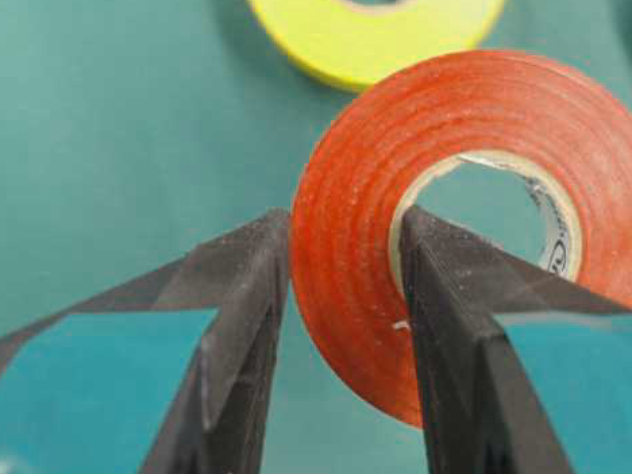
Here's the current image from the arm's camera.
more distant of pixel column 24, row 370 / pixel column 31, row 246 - Pixel column 31, row 246.
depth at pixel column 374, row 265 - 153 millimeters.
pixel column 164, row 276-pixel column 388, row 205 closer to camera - Pixel column 164, row 276.
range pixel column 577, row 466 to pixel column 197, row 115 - 203 millimeters.
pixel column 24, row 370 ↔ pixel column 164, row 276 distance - 37 millimeters.
